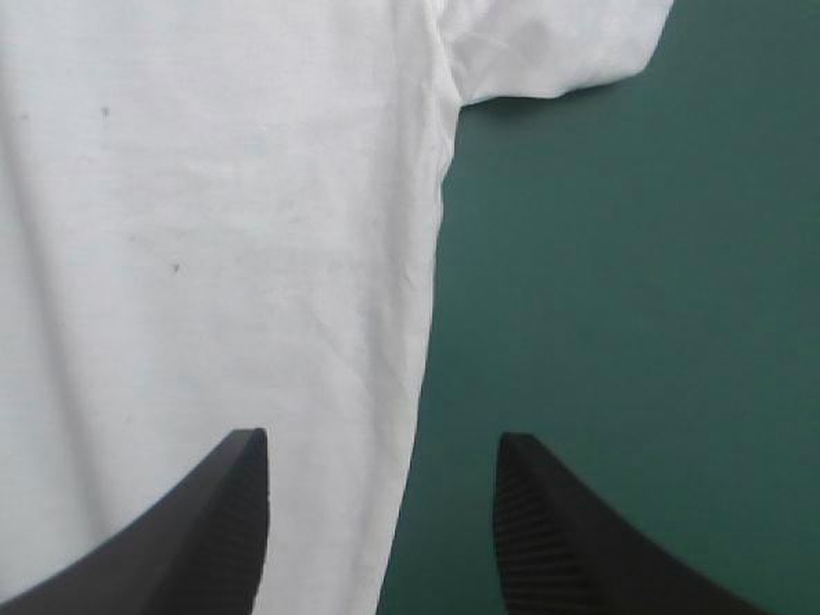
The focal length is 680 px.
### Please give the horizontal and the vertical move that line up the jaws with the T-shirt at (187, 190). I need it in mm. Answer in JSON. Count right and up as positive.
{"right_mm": -64, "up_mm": 27}

